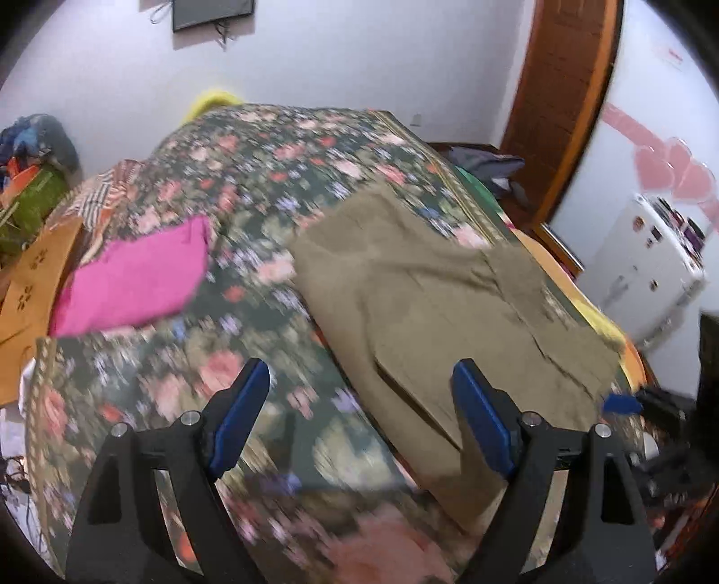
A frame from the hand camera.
point [362, 111] depth value: 0.580 meters
straight-line distance point [241, 511] to point [433, 68]: 2.025 meters
less depth (point [288, 222] vs point [433, 68]): Point [288, 222]
point [420, 166] camera depth: 0.442 meters
dist point [447, 77] to point [362, 111]: 1.394 meters
